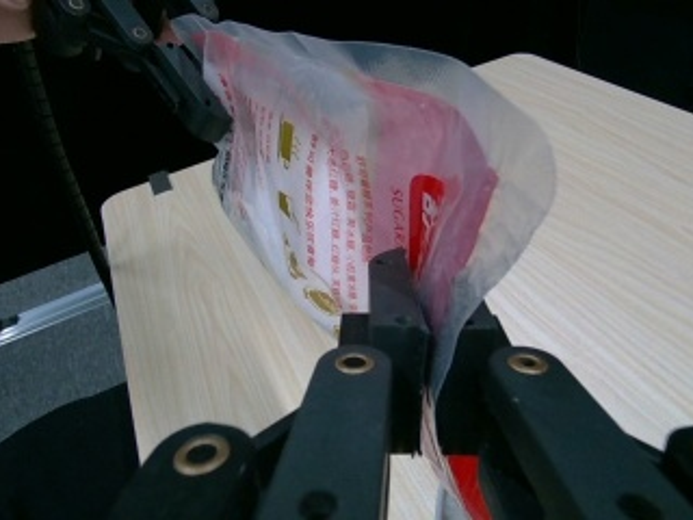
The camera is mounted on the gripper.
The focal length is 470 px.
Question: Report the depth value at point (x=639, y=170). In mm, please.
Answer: 423

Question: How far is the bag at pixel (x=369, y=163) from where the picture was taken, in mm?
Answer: 127

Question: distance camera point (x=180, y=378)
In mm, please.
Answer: 335

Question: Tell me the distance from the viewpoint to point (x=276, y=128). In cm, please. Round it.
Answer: 17

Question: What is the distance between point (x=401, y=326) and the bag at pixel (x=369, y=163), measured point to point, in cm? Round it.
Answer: 6

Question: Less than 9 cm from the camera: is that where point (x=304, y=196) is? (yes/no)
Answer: no

